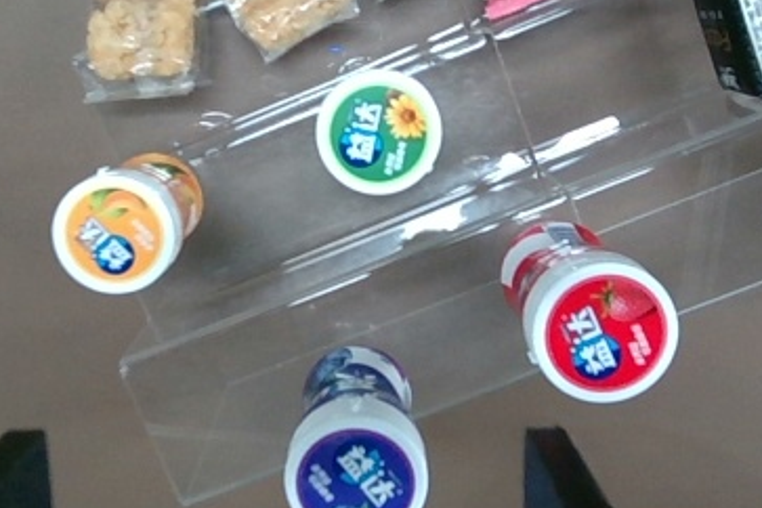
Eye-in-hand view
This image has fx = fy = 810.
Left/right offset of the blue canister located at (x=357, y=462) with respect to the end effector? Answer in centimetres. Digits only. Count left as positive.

-1.4

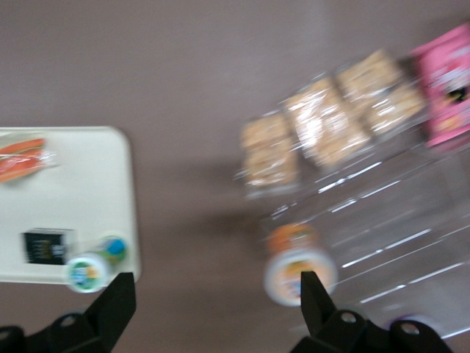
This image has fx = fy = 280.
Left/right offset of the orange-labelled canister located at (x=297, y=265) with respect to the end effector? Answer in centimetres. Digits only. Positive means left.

-6.4

